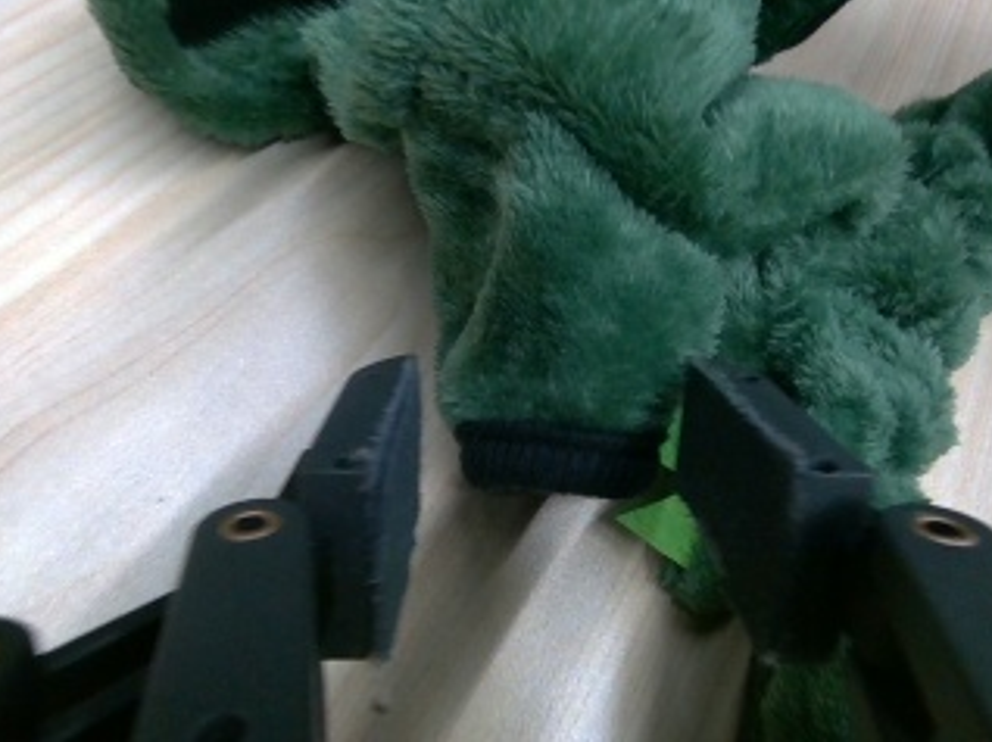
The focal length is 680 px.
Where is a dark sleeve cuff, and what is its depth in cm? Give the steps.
Position in the image: (534, 456)
Opposite edges: (464, 451), (657, 466)
Size in pixels = √((657 − 464)² + (466 − 451)²) = 194 px
Real size ≈ 2.8 cm
Depth = focal length × real size / size in pixels = 680 × 2.8 / 194 = 9.8 cm
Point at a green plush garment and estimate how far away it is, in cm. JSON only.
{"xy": [684, 207], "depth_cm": 10.3}
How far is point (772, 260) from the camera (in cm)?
12.2
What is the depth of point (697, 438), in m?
0.092
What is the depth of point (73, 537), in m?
0.116
